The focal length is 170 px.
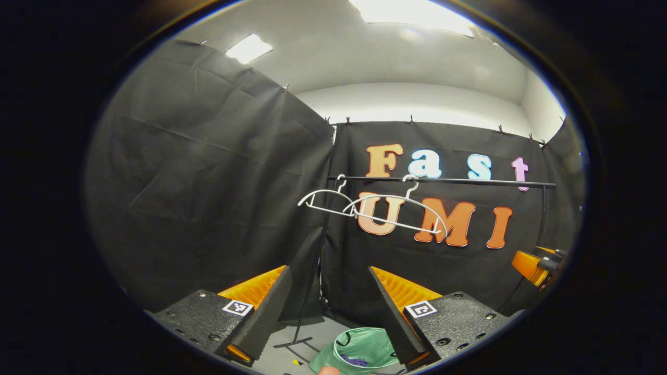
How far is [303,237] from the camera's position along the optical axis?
104.9 cm

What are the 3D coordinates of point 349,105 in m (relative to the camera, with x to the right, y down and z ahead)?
(0.240, -1.382, 2.107)

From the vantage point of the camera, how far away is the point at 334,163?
130.7cm

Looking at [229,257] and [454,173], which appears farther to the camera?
[454,173]

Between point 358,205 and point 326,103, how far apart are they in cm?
201.7

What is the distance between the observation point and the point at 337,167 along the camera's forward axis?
1.282 m

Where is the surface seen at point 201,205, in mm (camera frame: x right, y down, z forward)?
(-569, 76, 556)

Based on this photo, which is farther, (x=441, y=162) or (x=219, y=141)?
(x=441, y=162)

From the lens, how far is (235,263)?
2.126 ft

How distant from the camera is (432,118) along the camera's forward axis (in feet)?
3.257

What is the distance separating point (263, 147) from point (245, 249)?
0.636 m

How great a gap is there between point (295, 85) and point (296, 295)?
3.147 meters

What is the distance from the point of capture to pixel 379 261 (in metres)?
0.921

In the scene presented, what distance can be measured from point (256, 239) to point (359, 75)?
272.2 centimetres

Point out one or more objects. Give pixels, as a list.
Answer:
- green laundry hamper (365, 350)
- grey floor (312, 333)
- black rail (469, 181)

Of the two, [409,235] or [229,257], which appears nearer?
[229,257]

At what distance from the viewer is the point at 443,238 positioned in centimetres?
75.1

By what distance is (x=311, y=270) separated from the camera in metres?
0.999
